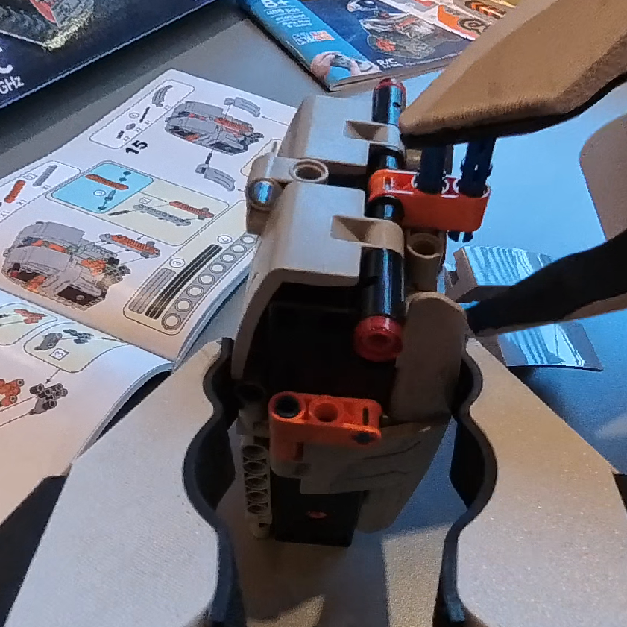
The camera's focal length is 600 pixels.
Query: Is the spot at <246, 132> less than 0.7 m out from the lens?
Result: Yes.
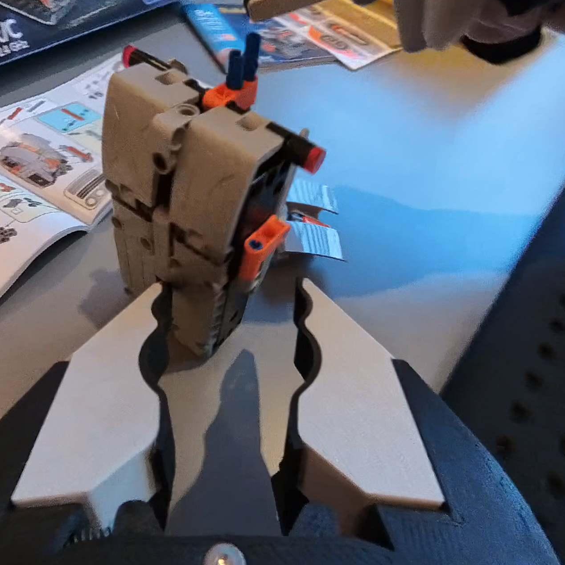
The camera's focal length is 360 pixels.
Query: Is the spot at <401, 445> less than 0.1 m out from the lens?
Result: Yes.
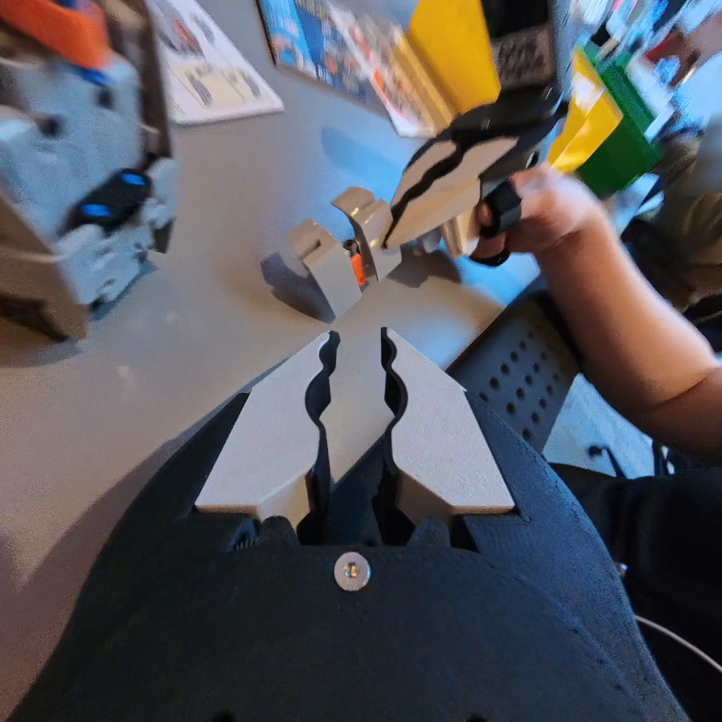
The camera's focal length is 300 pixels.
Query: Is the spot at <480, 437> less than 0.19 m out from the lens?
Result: Yes.
